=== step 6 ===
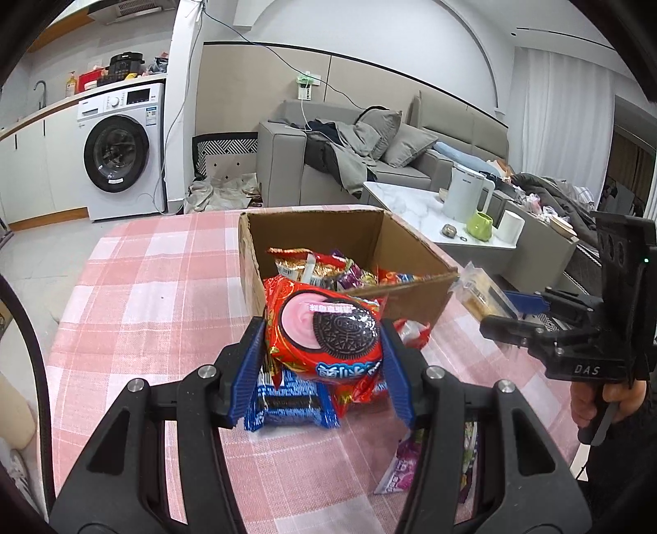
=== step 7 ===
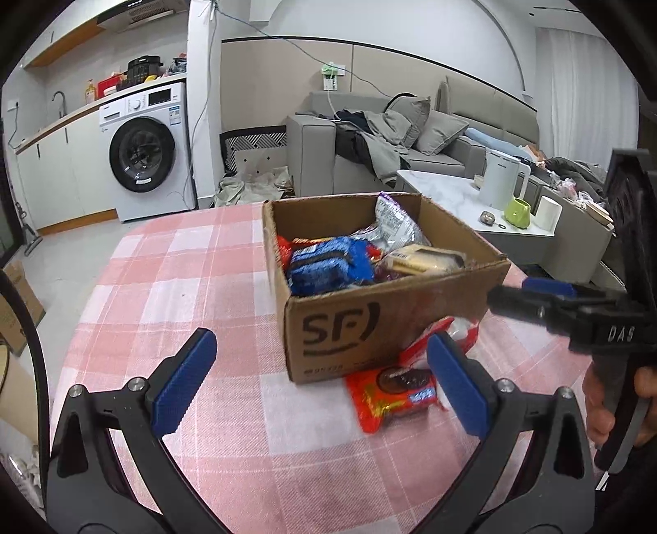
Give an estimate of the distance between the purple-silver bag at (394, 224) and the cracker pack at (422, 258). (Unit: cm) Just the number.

6.9

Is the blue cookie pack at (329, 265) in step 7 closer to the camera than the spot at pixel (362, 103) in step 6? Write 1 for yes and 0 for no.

1

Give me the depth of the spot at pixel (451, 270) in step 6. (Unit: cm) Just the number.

24.9

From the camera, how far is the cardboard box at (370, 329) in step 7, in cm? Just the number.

17.8

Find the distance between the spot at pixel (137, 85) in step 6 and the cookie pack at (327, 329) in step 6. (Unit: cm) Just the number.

173.9

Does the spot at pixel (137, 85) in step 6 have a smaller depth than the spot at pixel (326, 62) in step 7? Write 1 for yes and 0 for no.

1

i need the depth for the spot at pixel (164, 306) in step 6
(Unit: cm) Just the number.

28.6

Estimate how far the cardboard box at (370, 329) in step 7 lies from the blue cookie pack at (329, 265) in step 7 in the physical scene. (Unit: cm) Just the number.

5.8

